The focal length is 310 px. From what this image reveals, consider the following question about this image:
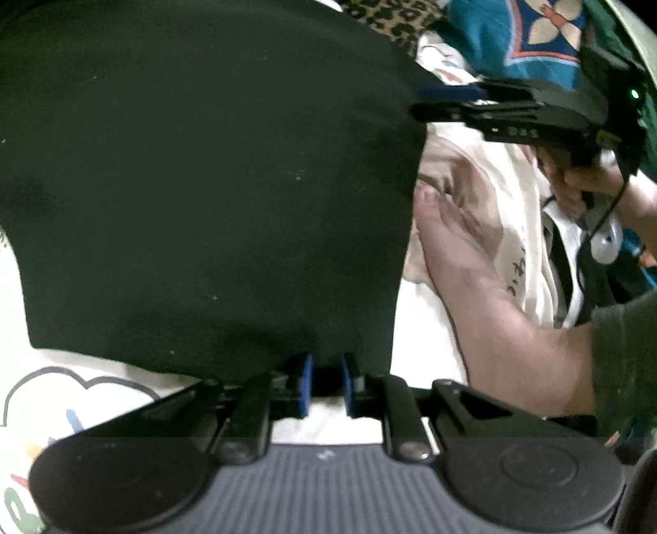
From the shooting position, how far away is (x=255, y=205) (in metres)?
0.18

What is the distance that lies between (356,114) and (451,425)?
24.4 cm

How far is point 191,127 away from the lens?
0.526ft

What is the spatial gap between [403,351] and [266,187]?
0.16 metres

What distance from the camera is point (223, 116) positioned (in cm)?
17.1

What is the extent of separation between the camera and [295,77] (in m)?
0.20

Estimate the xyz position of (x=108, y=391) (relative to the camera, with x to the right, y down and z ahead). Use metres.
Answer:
(-0.116, 0.055, 0.126)

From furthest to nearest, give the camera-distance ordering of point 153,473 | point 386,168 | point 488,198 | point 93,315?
point 488,198 → point 386,168 → point 93,315 → point 153,473

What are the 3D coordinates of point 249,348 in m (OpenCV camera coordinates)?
(-0.042, 0.033, 0.164)

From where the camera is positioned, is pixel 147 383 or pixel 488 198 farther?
pixel 488 198

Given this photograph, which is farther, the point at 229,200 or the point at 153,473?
the point at 229,200

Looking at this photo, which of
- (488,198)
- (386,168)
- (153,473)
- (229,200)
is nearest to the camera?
(153,473)

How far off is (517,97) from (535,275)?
288 millimetres

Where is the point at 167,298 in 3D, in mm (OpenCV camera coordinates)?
(-84, 5, 146)

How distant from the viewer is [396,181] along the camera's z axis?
0.24m

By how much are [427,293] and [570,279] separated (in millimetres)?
334

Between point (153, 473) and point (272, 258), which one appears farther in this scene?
point (272, 258)

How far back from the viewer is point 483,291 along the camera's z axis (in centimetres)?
24.4

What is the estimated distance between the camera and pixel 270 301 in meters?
0.17

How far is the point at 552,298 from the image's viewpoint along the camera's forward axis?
0.38m

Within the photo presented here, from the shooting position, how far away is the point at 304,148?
20.1cm

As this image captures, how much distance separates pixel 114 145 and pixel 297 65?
0.527 ft

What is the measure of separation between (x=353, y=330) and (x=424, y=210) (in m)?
0.14
